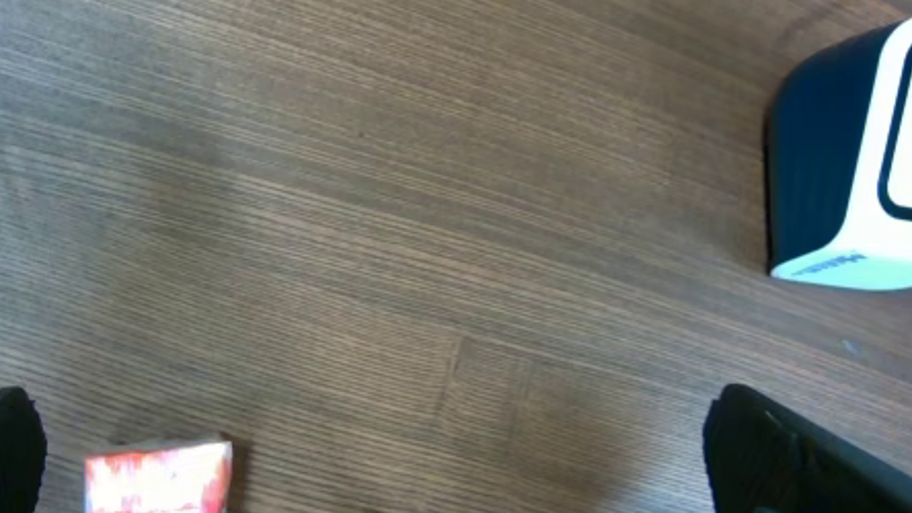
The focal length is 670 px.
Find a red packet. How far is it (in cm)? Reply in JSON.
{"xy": [155, 487], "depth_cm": 23.7}
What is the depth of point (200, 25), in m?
0.315
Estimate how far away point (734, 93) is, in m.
0.375
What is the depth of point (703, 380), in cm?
33.0
